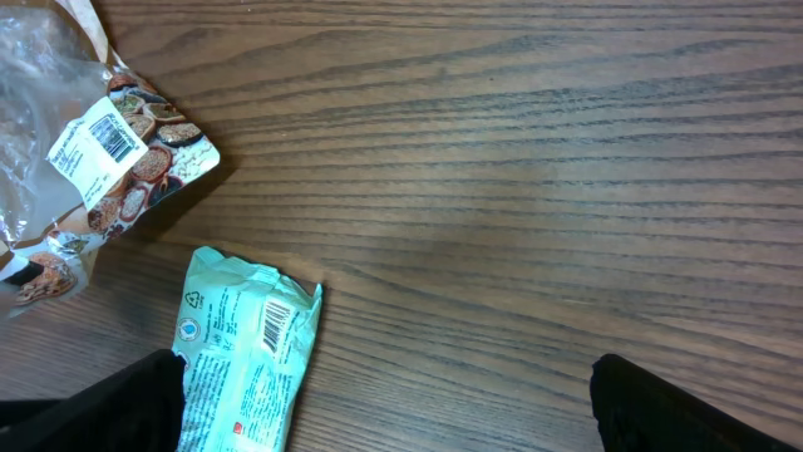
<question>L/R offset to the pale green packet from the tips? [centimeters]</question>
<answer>left 7.8</answer>
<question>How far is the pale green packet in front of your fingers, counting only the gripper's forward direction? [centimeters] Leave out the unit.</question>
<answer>9.5</answer>
